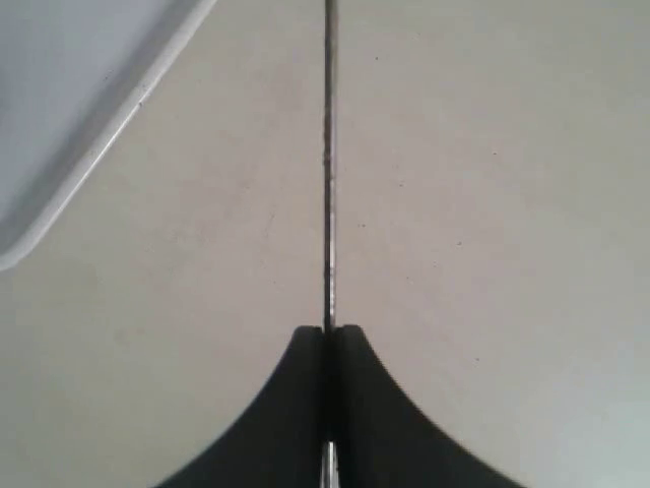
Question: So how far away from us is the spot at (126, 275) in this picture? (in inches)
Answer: 9.4

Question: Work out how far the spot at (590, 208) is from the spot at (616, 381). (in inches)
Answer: 3.6

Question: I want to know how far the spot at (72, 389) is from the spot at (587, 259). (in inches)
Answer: 10.3

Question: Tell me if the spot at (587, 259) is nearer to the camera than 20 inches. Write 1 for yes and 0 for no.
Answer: 1

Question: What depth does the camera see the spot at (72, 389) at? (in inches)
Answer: 9.2

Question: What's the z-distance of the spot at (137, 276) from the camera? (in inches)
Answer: 9.4

